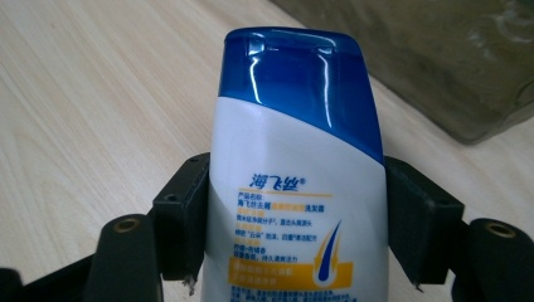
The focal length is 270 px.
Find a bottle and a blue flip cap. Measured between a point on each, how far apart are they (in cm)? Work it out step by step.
Bottle: at (297, 239), depth ≈ 7.2 cm
Blue flip cap: at (295, 72), depth ≈ 7.9 cm
Difference across the image ≈ 4.6 cm
Depth difference = 7.9 − 7.2 = 0.7 cm
Distance = √(difference across the image² + depth difference²) = √(4.6² + 0.7²) = 4.7 cm
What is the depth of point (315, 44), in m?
0.080
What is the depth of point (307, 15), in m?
0.166
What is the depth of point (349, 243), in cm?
7.4
